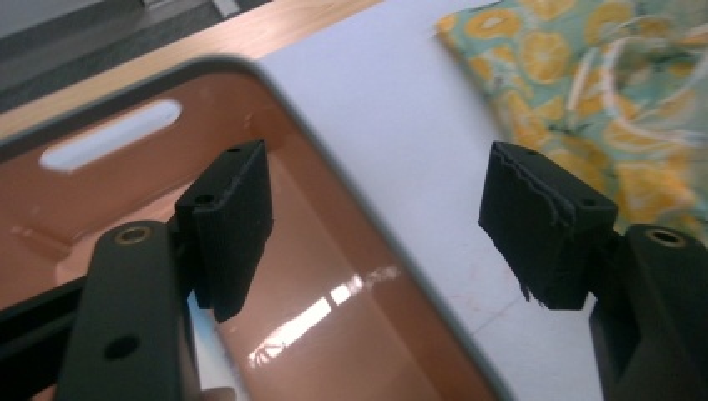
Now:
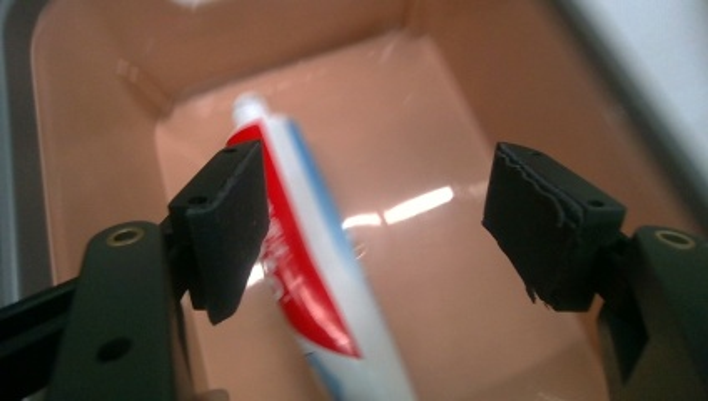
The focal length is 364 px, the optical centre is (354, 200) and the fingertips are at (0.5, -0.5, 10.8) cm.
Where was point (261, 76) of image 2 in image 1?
[144, 207]
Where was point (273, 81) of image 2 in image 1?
[156, 208]
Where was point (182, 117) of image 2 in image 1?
[80, 253]
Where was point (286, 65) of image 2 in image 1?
[166, 194]
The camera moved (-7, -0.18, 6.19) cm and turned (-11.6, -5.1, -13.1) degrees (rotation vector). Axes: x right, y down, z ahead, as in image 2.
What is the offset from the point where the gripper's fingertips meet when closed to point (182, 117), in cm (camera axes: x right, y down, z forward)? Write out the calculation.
In image 1: (80, 253)
Lens distortion: too large to triangulate
Estimated depth: about 24.8 cm
Right of the camera = (x - centre x) * depth / focal length = (182 - 354) * 24.8 / 364 = -11.7 cm
Down from the camera = (y - centre y) * depth / focal length = (117 - 200) * 24.8 / 364 = -5.7 cm
Offset = (right, down, depth) - fingertips = (-11.7, -5.7, 24.8) - (0.5, -0.5, 10.8) = (-12.2, -5.2, 14.0) cm
Would the fingertips close on that exact spot? no
